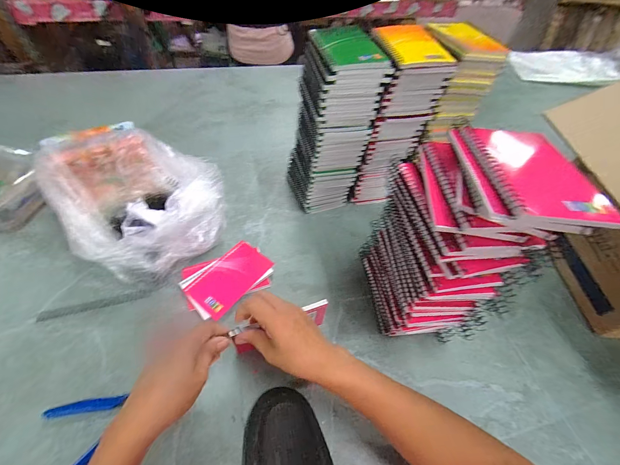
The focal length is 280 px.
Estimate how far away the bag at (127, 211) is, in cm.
48.3
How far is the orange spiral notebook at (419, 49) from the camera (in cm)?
40.8
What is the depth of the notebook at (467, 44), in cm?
43.6
